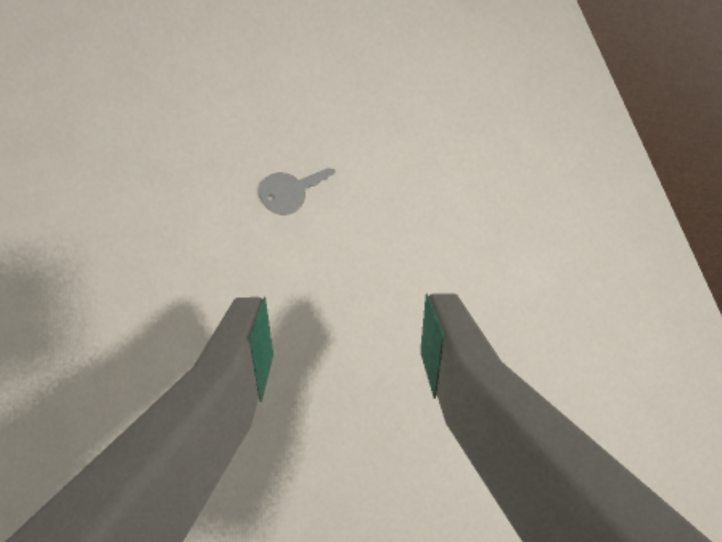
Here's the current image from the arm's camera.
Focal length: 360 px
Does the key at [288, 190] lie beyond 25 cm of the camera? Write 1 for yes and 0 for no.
0

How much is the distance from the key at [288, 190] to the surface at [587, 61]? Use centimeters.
34.5 cm

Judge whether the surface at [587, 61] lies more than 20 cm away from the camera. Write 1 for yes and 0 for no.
1

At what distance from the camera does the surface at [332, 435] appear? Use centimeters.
16.9 cm

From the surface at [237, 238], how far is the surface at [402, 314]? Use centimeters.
9.8 cm

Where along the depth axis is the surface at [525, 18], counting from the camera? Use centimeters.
34.2 cm

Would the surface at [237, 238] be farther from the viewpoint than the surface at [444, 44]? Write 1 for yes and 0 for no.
0

